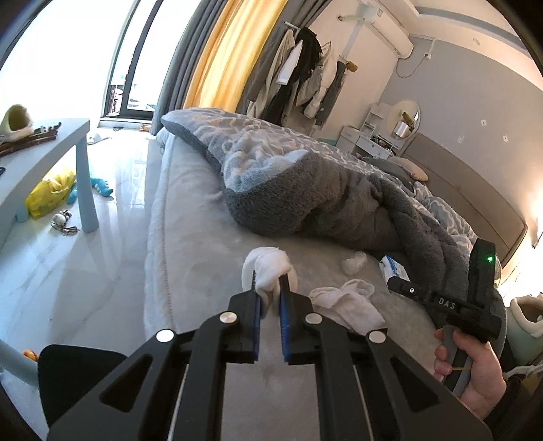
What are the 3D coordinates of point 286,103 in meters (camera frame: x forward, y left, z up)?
(1.605, -0.151, 1.079)

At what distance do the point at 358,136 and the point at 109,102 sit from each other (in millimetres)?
2717

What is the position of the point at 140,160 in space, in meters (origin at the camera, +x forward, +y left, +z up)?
(1.161, 0.870, 0.440)

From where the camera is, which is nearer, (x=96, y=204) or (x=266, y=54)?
(x=96, y=204)

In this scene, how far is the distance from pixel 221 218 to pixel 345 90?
92.78 inches

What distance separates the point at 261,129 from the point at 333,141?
181.1 centimetres

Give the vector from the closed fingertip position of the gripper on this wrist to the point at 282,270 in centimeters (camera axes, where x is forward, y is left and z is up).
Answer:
(-2.2, -0.7, 1.1)

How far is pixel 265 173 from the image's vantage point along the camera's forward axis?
274 millimetres

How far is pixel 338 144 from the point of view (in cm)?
229.8

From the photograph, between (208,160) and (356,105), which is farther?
(356,105)

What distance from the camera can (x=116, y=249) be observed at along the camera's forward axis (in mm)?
640

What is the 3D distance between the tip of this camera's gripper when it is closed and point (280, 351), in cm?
10.8

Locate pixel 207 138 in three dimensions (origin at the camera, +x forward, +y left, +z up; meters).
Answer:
(0.458, 0.149, 0.210)

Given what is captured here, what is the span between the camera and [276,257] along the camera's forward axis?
0.115 m

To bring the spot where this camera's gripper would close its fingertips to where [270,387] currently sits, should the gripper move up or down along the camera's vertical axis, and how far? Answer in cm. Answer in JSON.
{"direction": "down", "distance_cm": 11.4}

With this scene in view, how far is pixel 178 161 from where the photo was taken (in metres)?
0.454

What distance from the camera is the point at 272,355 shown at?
0.179 meters

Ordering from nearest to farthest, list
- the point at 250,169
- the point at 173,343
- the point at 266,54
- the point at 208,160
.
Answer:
the point at 173,343, the point at 250,169, the point at 208,160, the point at 266,54

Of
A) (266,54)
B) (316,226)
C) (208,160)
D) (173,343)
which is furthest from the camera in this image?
(266,54)

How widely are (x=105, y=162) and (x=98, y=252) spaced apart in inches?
30.57

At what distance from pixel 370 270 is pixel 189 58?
1.813 metres

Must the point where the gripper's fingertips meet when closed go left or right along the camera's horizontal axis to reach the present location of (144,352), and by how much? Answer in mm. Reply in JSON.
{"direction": "left", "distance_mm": 44}

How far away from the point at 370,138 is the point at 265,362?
2.542 m

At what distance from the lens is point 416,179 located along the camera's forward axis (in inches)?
53.74

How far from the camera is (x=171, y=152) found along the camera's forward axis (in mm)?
529

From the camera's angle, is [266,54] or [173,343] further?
[266,54]

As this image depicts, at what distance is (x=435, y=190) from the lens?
1.356 m
